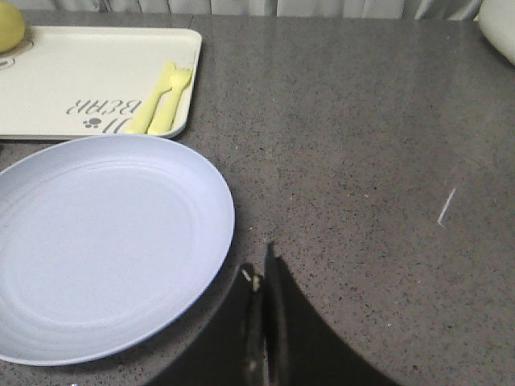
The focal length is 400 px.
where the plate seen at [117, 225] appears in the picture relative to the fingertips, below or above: above
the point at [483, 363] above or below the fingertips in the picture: below
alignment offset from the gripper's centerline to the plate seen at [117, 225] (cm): 12.7 to the left and 8.7 down
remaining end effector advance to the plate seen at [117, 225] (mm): 217
